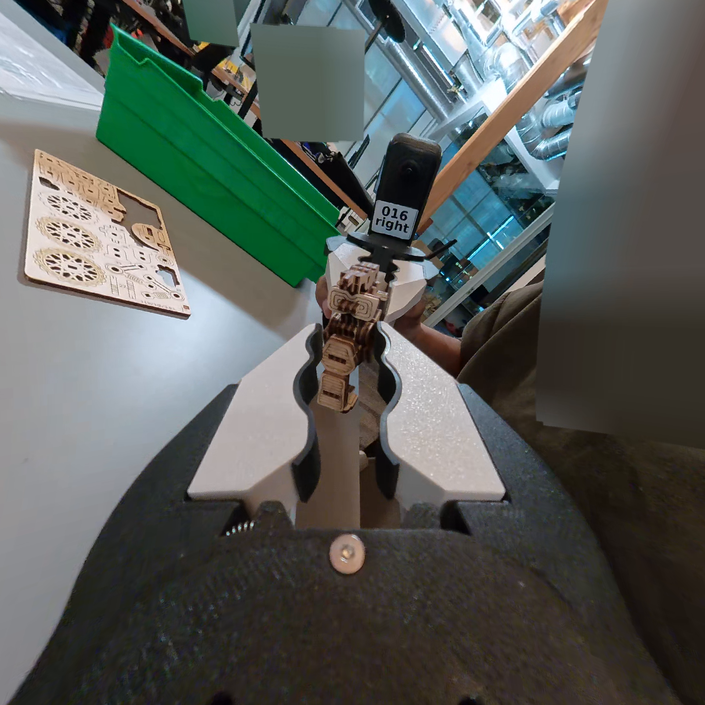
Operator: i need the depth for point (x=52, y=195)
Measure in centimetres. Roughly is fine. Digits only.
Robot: 22
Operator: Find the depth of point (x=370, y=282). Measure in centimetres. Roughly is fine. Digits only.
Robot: 14
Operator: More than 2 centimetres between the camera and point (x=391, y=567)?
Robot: Yes
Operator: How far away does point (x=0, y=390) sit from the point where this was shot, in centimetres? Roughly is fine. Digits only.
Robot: 12
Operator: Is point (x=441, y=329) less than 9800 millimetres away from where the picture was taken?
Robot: Yes
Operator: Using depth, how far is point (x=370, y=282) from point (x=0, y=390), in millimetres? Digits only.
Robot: 164
